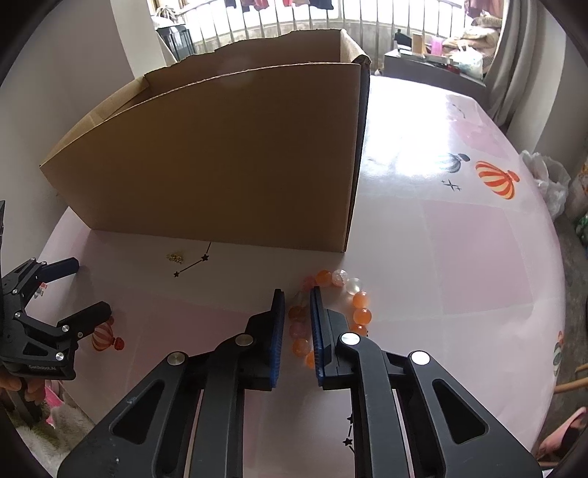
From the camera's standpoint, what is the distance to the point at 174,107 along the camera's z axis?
8.9 cm

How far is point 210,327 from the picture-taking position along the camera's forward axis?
132mm

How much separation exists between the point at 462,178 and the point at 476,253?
91 mm

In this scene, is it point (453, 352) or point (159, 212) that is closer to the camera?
point (453, 352)

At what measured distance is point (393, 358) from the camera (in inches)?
2.80

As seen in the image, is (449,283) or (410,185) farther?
(410,185)

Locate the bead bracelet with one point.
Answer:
(358,305)

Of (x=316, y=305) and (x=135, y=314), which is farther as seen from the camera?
(x=135, y=314)

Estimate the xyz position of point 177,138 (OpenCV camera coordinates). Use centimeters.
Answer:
(-6.7, -5.6, 10.4)

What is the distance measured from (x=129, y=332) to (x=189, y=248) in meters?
0.088

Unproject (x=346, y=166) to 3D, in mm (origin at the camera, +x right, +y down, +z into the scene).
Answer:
(24, -36, 107)

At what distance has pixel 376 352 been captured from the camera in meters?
0.069

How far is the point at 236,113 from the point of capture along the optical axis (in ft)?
0.301

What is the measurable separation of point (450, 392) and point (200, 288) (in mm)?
156

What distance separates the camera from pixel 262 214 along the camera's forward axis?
5.54 inches

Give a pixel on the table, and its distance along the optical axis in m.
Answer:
(459, 257), 0.142 m

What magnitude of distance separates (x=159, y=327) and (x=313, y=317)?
11.7 cm

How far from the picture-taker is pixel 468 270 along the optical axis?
135mm

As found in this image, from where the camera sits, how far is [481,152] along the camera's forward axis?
0.208 metres

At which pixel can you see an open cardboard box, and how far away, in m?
[221,154], 0.111 m
